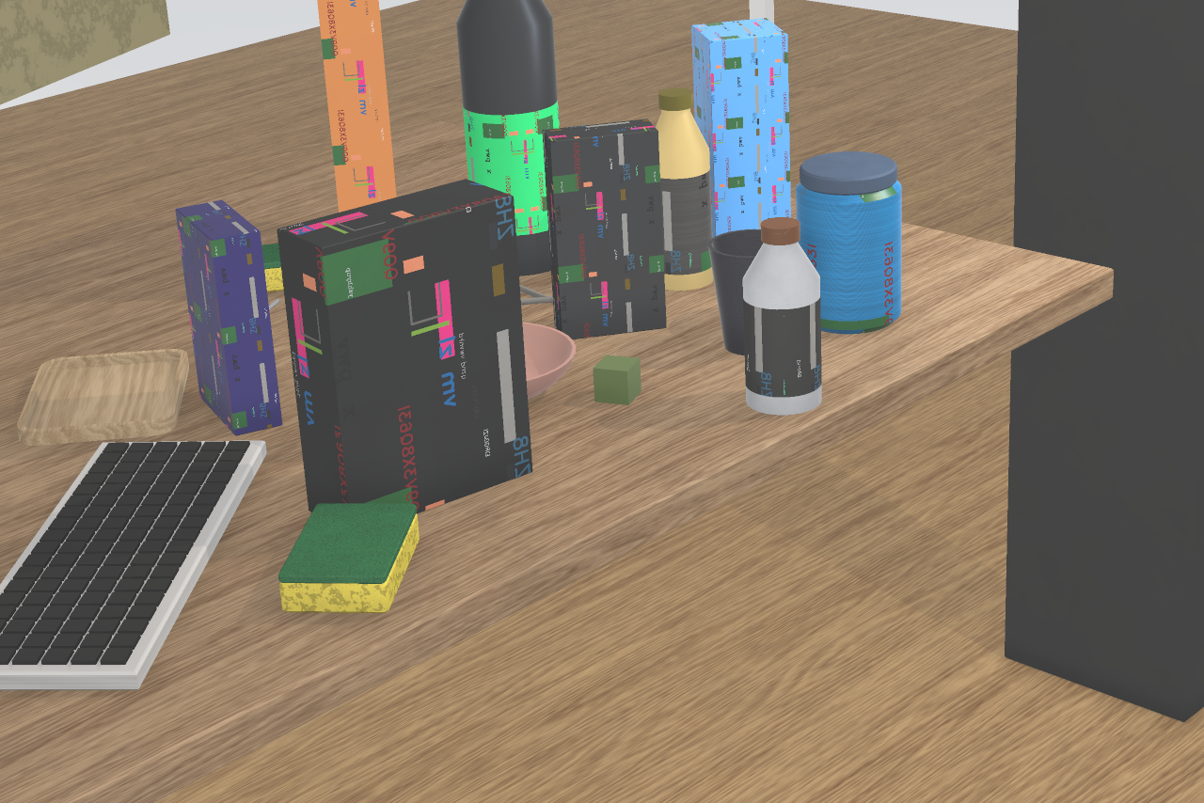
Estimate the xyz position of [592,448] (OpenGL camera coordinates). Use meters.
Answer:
(-0.008, -0.036, -1.690)

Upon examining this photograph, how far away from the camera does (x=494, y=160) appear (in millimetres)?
2024

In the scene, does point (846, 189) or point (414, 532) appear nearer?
point (414, 532)

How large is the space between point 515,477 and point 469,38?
518 millimetres

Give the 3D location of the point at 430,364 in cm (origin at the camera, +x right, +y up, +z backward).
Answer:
(-12.2, 2.6, -156.7)

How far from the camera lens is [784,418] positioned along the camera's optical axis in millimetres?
1723

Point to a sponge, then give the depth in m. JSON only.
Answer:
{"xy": [349, 558], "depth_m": 1.473}

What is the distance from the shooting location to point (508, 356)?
5.278 feet

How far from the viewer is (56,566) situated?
1.511m

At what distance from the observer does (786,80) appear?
199.4 centimetres

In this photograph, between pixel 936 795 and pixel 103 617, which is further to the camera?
pixel 936 795

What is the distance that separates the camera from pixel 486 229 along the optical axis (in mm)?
1565

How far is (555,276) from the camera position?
1898 mm

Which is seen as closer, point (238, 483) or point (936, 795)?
point (238, 483)

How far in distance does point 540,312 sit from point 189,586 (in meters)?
0.565

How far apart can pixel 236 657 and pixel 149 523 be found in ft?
0.631

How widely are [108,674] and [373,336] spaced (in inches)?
11.94

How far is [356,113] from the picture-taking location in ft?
6.484
